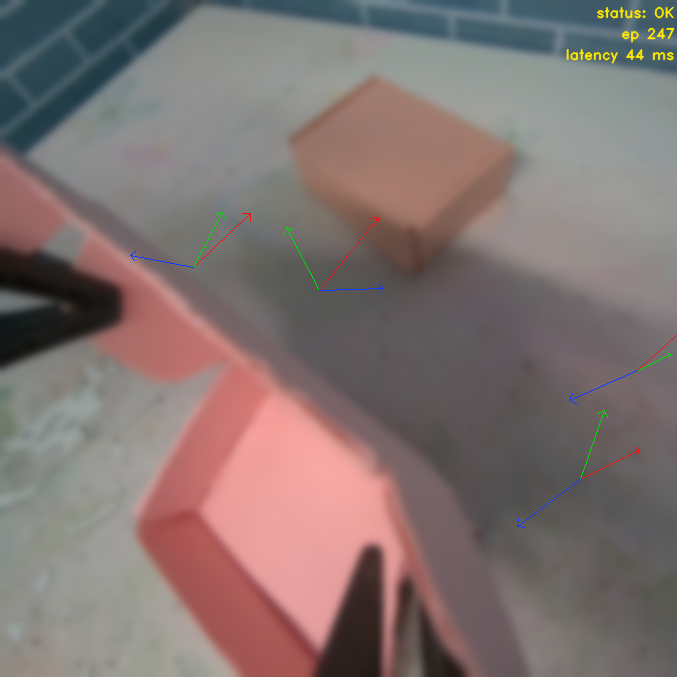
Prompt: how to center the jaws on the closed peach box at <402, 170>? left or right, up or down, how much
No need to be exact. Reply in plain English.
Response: I'd say 1 cm right and 5 cm up.

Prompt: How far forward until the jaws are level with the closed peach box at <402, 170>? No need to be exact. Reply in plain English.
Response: It's 26 cm.

